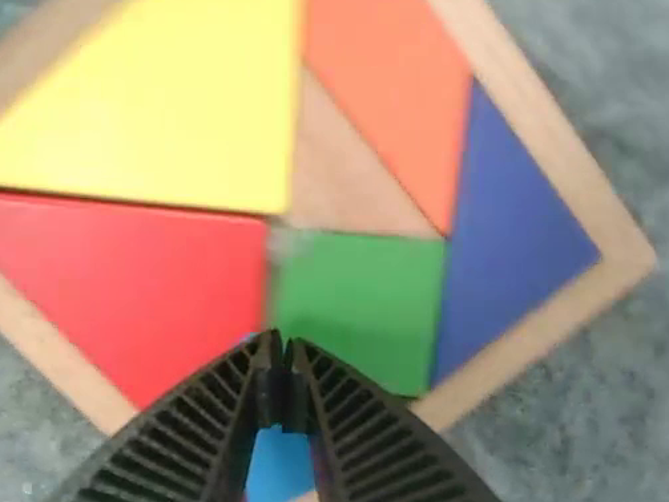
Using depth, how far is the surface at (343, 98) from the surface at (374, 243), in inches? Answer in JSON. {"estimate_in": 1.3}
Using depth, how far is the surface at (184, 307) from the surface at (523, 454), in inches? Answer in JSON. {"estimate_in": 3.7}
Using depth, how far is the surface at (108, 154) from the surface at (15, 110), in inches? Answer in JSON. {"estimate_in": 0.8}
